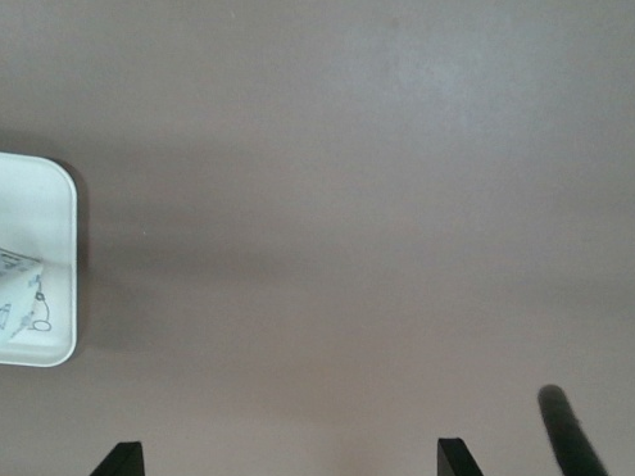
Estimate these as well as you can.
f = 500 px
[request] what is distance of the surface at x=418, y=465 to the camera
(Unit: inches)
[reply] Approx. 23.2 inches
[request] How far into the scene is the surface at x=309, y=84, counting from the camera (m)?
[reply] Approx. 0.475 meters
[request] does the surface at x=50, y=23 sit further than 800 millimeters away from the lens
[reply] Nope
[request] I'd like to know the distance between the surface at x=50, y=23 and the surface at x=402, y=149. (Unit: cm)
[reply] Approx. 33.9 centimeters
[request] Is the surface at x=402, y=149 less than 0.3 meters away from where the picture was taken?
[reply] Nope
